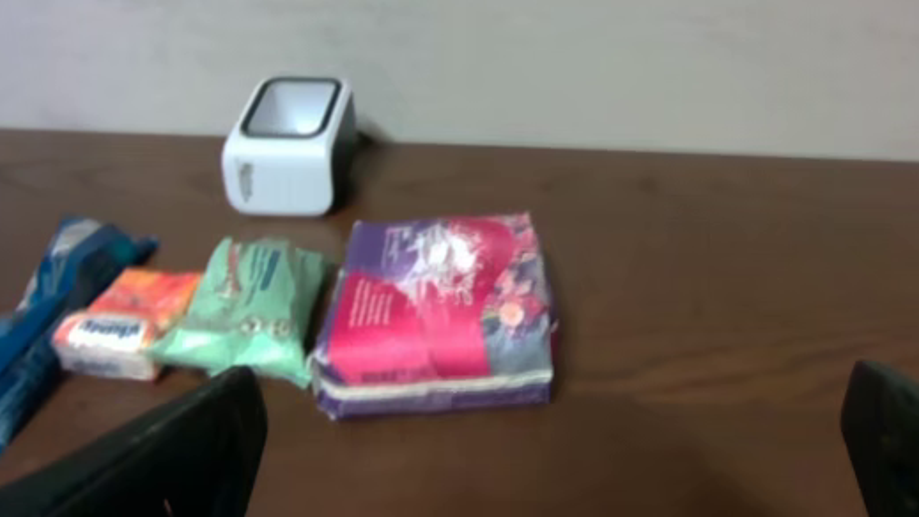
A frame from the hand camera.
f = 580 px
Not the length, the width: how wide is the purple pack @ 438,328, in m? 0.113 m.
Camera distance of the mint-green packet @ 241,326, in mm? 312 mm.
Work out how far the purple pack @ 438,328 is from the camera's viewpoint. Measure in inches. 11.4 in.
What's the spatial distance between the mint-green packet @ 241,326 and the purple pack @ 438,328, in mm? 115 mm.
